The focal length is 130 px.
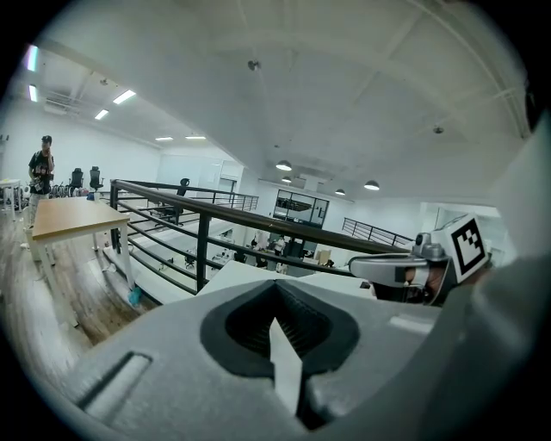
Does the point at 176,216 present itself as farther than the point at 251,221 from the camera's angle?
Yes

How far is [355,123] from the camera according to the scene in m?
2.984

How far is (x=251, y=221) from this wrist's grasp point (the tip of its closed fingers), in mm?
646

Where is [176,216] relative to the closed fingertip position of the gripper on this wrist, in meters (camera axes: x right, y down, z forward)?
(-2.090, -0.096, 2.272)

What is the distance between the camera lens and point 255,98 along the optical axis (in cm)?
288.6

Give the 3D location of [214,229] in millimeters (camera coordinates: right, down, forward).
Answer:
(-1765, 325, 3661)

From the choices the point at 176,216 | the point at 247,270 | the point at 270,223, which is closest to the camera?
the point at 247,270

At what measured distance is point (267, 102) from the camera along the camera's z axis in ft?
9.812

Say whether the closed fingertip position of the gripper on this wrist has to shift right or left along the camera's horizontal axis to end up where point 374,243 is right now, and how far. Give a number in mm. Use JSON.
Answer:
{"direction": "right", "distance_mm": 623}

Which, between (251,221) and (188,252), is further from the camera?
(188,252)

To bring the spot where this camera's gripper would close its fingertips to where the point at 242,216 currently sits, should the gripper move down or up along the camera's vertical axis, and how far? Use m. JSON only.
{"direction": "up", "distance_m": 0.065}

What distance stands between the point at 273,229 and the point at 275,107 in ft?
13.692

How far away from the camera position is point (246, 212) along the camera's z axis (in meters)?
0.768

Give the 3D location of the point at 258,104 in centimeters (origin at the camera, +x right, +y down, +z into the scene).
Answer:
(-46.1, -339.8, 312.7)

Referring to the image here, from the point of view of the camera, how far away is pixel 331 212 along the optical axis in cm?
860.2

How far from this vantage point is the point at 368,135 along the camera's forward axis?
10.573 ft

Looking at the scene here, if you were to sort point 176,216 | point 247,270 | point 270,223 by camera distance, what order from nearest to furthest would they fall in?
point 247,270
point 270,223
point 176,216

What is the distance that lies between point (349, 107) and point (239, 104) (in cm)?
295.8

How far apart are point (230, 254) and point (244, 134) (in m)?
5.340

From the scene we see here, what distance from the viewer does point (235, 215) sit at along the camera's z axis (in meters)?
0.749

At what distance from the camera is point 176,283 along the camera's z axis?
936mm

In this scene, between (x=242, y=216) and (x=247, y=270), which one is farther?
(x=242, y=216)

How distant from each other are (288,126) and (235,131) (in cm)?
189.2

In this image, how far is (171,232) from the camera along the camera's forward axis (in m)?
2.284

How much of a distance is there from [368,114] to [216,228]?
5470mm

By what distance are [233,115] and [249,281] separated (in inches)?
157.31

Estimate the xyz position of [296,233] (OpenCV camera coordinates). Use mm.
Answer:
(126, 86, 722)
